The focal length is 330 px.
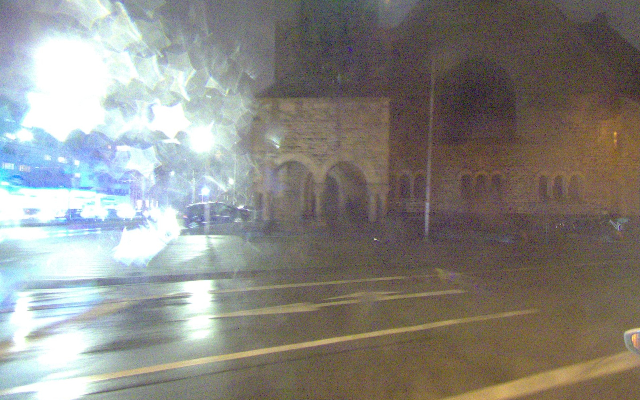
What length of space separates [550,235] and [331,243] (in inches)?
512

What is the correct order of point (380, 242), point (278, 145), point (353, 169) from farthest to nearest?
point (353, 169) → point (278, 145) → point (380, 242)

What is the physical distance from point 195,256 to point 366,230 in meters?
8.29

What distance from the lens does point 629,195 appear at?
23607 millimetres

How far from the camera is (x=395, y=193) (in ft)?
77.4

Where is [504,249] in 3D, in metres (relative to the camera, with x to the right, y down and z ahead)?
(6.42, 1.58, 11.59)

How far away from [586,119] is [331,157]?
19.2 meters

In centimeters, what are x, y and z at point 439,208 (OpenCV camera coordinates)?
(831, 44, 2331)

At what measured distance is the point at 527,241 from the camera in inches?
553

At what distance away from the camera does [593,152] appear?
22846 millimetres

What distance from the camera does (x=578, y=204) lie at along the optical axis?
22.9 meters

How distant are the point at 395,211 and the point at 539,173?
10.5m

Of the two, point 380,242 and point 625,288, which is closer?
point 625,288

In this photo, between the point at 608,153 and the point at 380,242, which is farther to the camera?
the point at 608,153

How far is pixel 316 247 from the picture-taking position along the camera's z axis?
1108 centimetres

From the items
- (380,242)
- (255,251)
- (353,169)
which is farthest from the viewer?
(353,169)

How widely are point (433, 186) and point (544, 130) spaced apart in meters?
8.53

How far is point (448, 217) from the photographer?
912 inches

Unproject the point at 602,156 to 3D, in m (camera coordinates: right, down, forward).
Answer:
(19.39, -3.03, 22.73)

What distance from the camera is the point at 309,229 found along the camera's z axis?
603 inches

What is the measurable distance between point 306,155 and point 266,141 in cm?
221

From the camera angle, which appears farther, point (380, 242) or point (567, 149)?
point (567, 149)

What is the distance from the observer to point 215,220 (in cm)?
2013
